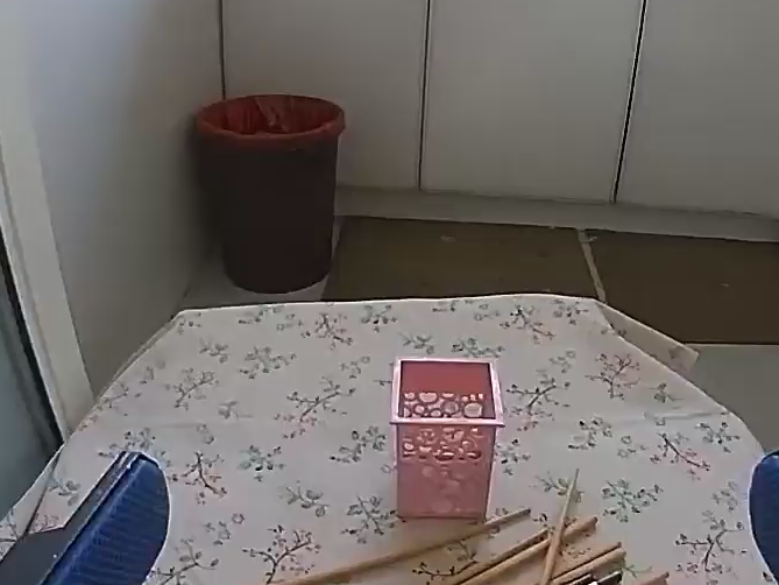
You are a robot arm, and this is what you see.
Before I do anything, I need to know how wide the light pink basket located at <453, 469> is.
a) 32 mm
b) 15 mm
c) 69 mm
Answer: c)
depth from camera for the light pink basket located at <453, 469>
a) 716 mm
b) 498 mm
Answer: b)
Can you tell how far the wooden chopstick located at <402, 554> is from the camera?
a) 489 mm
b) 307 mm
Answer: a)
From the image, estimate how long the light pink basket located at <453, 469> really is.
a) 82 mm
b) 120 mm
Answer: b)
